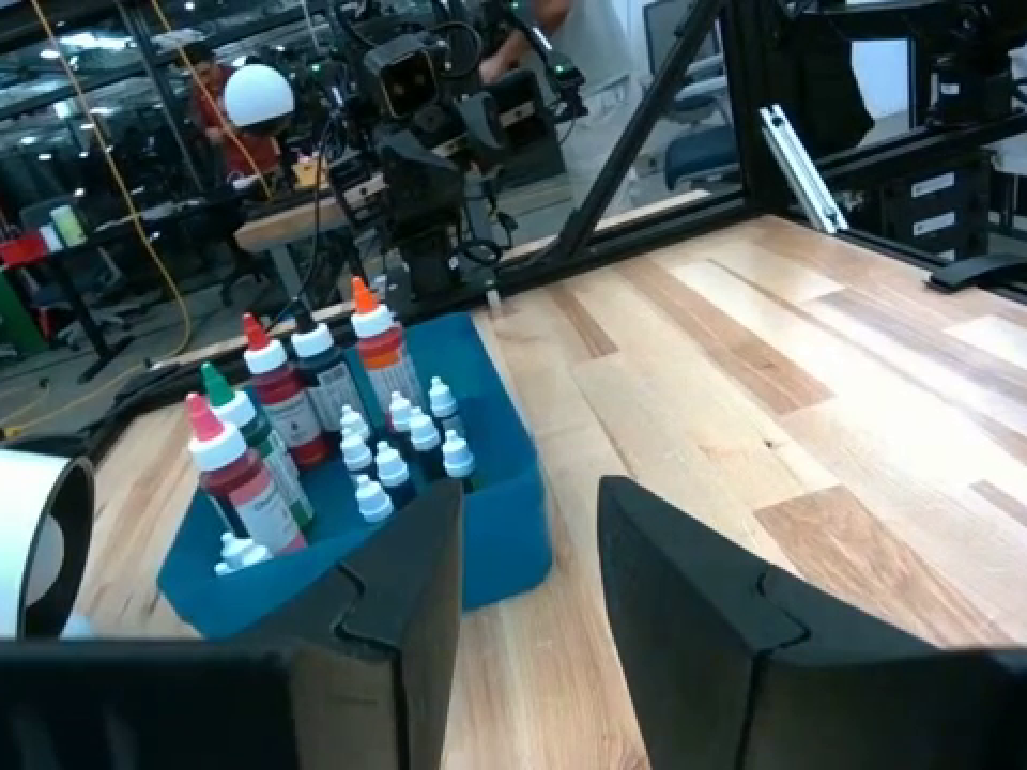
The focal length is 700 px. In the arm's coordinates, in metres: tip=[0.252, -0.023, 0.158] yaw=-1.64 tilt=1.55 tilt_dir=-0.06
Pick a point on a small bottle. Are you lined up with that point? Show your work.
Small bottle: at (392, 471)
Where the gripper would land if lowered straight down: below the image
Gap right in the image ≈ -0.094 m
Gap up in the image ≈ 0.265 m
Image right, in the arm's axes = (cos(yaw), sin(yaw)) = (cos(-1.64), sin(-1.64)) = (-0.069, -0.998)
Image up, in the arm's axes = (-sin(yaw), cos(yaw)) = (0.998, -0.069)
Move = gap right × image right + gap up × image up = -0.094 × (-0.069, -0.998) + 0.265 × (0.998, -0.069) = (0.271, 0.076) m
Goal = tip + move = (0.252, -0.023) + (0.271, 0.076) = (0.523, 0.053) m
Length of the move = √(0.271² + 0.076²) = 0.281 m
Lined up (within 0.02 m)? 0.281 ≥ 0.02, so no
